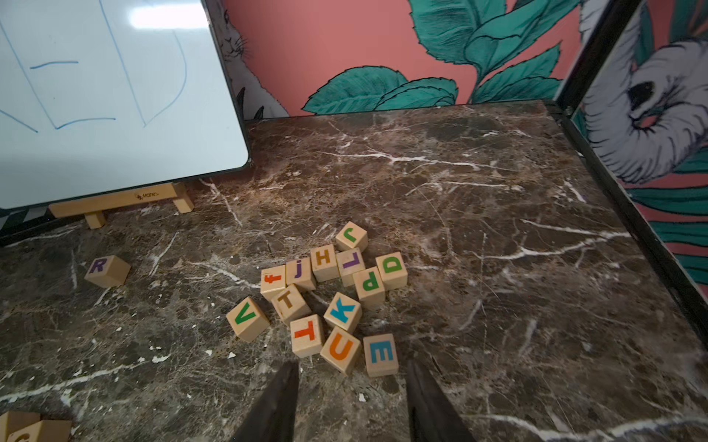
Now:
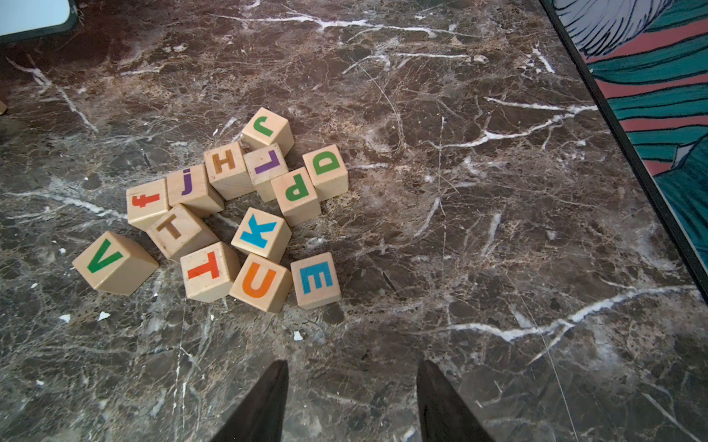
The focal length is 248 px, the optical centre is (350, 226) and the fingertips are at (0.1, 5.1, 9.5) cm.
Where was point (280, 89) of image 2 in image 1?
[360, 204]
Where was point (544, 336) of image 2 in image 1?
out of view
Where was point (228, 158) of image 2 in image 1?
[325, 255]
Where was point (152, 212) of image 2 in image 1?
[276, 287]
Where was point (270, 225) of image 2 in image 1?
[350, 307]
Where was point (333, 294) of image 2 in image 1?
[392, 367]
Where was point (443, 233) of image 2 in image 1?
[484, 330]
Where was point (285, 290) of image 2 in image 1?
[356, 357]
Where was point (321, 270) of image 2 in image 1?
[385, 347]
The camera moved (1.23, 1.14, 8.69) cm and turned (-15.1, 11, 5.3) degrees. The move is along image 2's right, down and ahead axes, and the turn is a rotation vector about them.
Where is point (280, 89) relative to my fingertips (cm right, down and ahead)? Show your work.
Same point in image 1: (360, 204)
Lens distortion: small, but non-square pixels can throw off triangulation
Depth ≈ 27.0 cm
Right of the camera ≈ -7.7 cm
Down from the camera ≈ -14.0 cm
Offset = (right, down, depth) - fingertips = (-7.7, -14.0, 27.0) - (0.1, 5.1, 9.5) = (-7.8, -19.1, 17.5) cm
If I closed now, would that point be between the fingertips? no
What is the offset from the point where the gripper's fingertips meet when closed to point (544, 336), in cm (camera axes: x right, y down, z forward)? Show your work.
Same point in image 1: out of view, so can't triangulate
Depth ≈ 18.7 cm
Right of the camera ≈ 14.6 cm
Down from the camera ≈ 7.7 cm
Offset = (right, down, depth) - fingertips = (14.6, 7.7, 18.7) - (0.1, 5.1, 9.5) = (14.5, 2.6, 9.2) cm
If I closed now, would that point be between the fingertips? no
